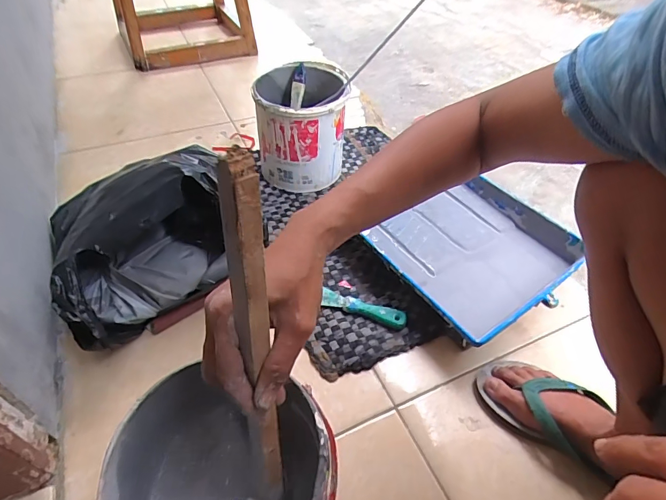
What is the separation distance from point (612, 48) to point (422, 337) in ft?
1.479

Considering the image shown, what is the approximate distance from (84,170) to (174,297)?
1.618 ft

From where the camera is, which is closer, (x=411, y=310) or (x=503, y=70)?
(x=411, y=310)

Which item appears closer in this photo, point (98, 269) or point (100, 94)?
point (98, 269)

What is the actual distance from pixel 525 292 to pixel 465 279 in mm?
98

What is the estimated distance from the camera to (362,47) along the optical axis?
6.607 ft

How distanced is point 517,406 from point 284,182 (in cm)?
56.6

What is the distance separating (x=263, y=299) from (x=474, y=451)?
1.348ft

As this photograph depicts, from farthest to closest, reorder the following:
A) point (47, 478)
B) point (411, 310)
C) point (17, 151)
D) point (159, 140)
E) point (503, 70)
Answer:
point (503, 70), point (159, 140), point (17, 151), point (411, 310), point (47, 478)

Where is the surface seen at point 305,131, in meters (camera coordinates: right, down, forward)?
(-0.051, -0.216, 0.753)

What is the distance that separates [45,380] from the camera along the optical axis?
1.703 ft

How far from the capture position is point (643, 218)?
268mm

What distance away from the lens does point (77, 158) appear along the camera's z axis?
914 mm

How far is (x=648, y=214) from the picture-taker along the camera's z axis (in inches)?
10.38

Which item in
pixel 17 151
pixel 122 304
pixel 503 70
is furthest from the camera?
pixel 503 70

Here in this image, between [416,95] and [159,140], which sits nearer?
[159,140]

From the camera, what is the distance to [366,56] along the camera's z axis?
78.84 inches

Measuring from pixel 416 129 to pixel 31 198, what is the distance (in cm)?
67.6

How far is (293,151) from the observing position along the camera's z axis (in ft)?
2.575

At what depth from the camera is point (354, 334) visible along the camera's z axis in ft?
2.035

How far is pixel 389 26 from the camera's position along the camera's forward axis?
2356mm

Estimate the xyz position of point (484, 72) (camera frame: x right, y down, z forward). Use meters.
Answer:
(0.656, -0.768, 1.772)

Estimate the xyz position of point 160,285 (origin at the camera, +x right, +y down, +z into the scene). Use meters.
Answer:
(-0.252, 0.051, 0.599)
